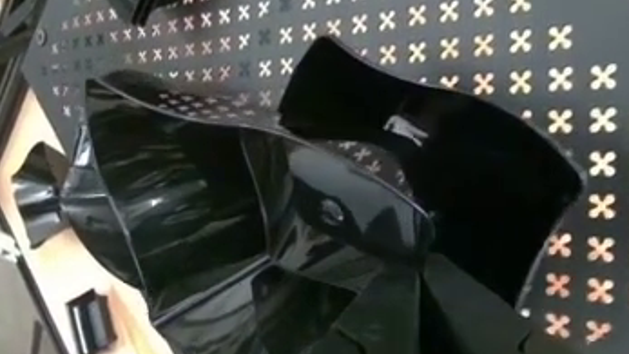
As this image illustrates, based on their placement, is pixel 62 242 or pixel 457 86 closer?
pixel 457 86

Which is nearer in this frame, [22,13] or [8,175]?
[22,13]

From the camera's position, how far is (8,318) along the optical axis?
270.8cm

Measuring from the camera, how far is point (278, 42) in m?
0.22

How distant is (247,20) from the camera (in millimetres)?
232

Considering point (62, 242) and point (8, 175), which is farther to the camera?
point (8, 175)

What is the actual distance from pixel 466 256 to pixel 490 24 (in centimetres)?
7.0

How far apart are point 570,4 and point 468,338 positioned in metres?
0.11

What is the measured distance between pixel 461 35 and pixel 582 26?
36mm

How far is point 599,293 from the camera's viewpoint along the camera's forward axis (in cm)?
14.8

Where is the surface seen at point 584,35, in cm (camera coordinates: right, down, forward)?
(7.1, -3.7, 14.8)

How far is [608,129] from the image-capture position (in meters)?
0.14

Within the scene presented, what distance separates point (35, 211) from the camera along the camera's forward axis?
629mm

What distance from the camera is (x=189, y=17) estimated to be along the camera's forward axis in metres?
0.26

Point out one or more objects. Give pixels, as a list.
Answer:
- black dish (437,184)

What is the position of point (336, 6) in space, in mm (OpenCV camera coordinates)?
(8, -59, 203)

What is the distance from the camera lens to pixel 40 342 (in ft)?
8.23

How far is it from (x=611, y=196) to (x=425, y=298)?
86mm
